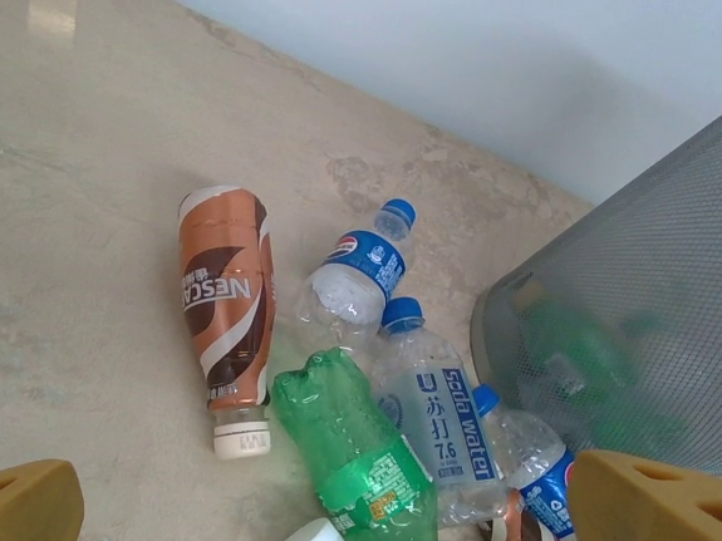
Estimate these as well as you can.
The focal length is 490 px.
Operator: If the brown Nescafe bottle at <222, 295> stays put and the crushed green bottle at <364, 466> is nudged so they touch, which way is the crushed green bottle at <364, 466> nudged, left or right, as the camera sees it?
Robot: Left
Operator: Which is horizontally closer to the image's right edge, the brown Nescafe bottle at <222, 295> or the crushed green bottle at <364, 466>?
Robot: The crushed green bottle
